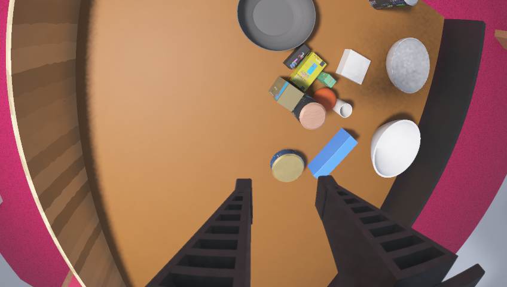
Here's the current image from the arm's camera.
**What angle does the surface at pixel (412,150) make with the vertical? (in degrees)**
21

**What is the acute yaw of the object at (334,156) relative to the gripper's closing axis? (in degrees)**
50

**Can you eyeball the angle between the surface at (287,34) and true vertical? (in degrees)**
58

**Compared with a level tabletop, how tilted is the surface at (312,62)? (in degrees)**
0

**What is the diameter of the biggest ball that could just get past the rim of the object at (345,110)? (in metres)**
0.032

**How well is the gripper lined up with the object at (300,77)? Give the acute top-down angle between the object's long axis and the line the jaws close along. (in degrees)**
52

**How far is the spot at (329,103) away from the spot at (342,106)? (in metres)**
0.082

